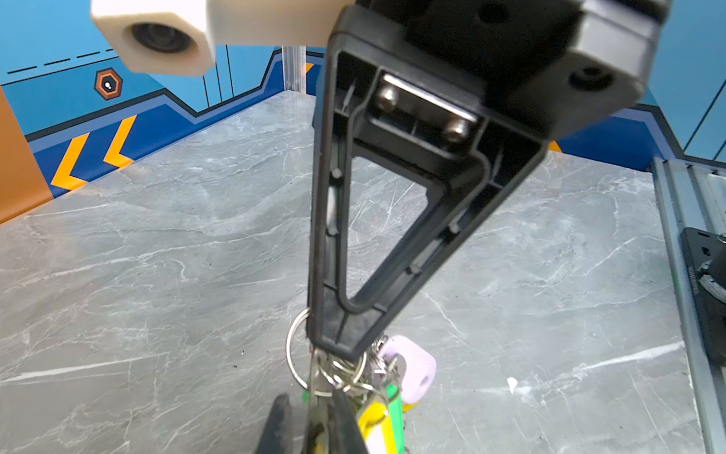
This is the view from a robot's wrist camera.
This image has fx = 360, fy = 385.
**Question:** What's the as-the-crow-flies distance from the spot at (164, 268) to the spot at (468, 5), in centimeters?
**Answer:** 38.8 cm.

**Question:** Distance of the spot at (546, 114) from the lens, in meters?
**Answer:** 0.097 m.

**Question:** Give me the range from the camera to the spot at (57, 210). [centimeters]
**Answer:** 42.8 cm.

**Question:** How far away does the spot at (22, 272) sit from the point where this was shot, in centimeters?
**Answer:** 34.3 cm.

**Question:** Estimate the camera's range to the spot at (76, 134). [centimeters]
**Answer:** 47.7 cm.

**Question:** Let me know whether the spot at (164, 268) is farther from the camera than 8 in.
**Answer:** Yep.

